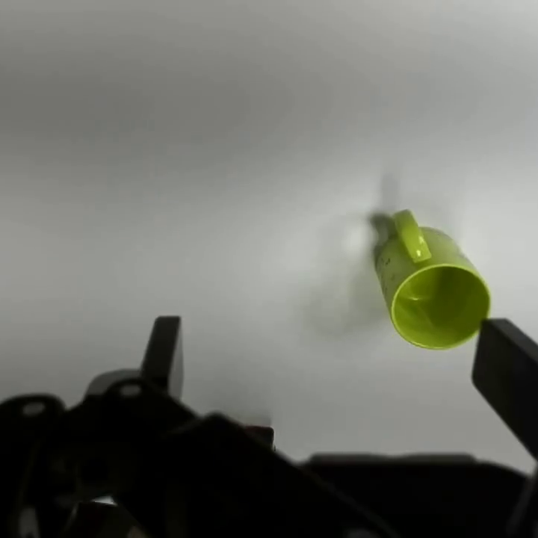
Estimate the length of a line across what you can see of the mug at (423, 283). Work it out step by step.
Real span ≈ 12.3 cm
Endpoints: (386, 238), (468, 339)
Apparent span = sqrt((468 - 386)^2 + (339 - 238)^2) = 130 px
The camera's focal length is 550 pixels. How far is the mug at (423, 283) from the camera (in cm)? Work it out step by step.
Depth = focal length * real span / apparent span = 550 * 12.3 / 130 = 52.0 cm
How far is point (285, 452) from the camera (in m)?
0.698
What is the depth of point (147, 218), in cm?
57.8
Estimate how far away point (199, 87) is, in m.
0.514
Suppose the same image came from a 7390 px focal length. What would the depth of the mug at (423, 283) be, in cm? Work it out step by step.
Depth = focal length * real span / apparent span = 7390 * 12.3 / 130 = 699.2 cm
